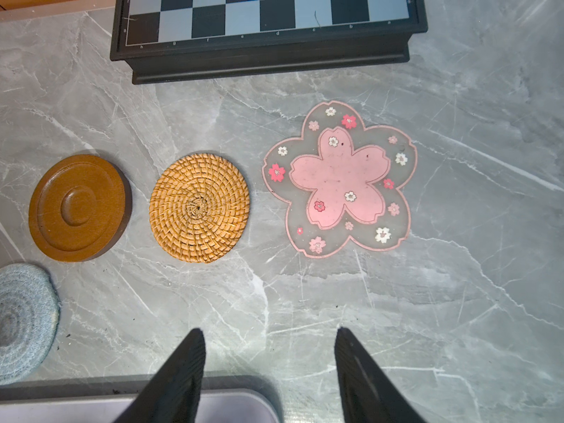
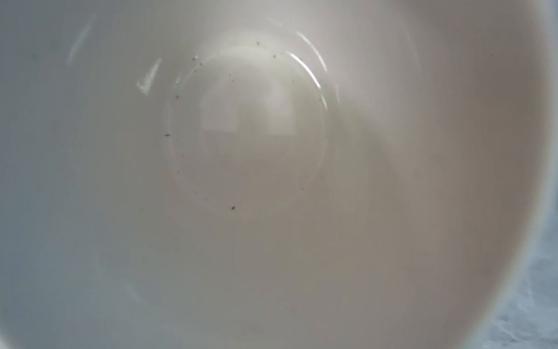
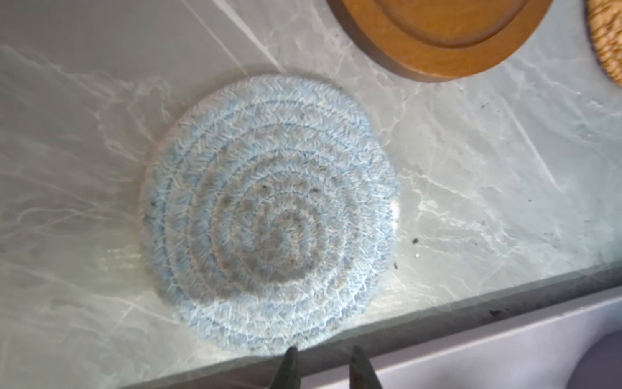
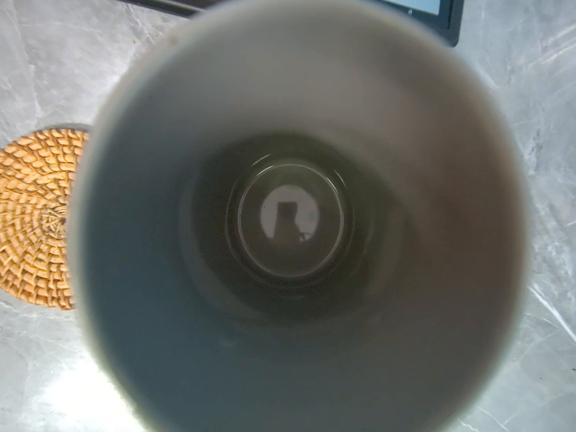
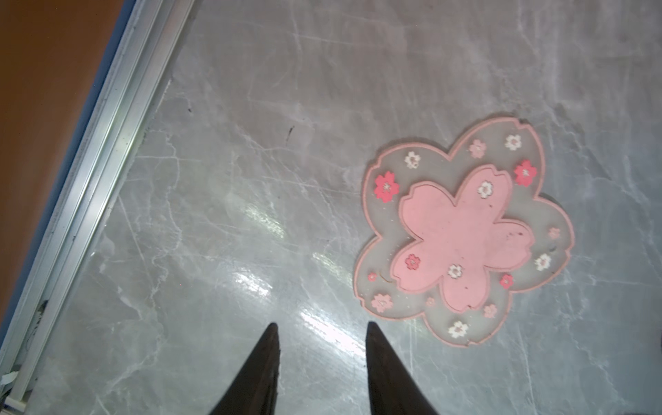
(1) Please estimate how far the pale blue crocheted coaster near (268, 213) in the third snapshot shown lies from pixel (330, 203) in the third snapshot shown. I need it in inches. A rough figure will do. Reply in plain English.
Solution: The distance is about 1 inch.
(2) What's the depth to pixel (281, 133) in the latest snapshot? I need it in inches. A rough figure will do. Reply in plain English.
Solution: Around 6 inches.
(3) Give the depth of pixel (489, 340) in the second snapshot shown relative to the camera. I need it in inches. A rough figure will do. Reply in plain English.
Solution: Maybe 7 inches.
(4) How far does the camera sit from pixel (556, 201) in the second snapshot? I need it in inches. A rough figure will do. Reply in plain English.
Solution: Close to 6 inches.
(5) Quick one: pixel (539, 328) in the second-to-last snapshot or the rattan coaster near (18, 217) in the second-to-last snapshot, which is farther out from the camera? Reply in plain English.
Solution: Farther: pixel (539, 328) in the second-to-last snapshot
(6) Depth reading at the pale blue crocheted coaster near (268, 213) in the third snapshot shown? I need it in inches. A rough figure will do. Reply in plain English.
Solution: Depth: 4 inches.
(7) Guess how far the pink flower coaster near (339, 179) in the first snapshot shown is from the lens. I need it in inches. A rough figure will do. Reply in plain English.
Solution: Depth: 10 inches.
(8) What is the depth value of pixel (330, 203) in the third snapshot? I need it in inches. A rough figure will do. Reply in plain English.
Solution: It's roughly 5 inches from the lens.
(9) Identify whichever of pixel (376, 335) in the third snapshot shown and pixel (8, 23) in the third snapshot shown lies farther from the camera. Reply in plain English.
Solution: Probably pixel (376, 335) in the third snapshot shown.
